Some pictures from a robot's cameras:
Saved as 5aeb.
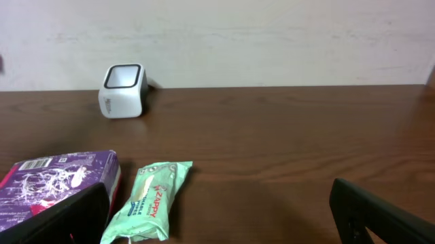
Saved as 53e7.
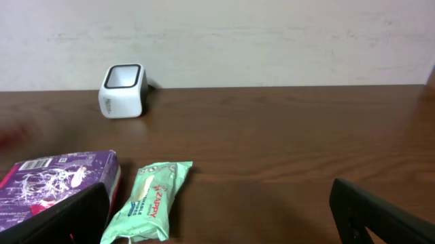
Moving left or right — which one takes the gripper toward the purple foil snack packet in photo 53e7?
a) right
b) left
b
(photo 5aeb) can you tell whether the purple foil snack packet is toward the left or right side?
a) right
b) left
b
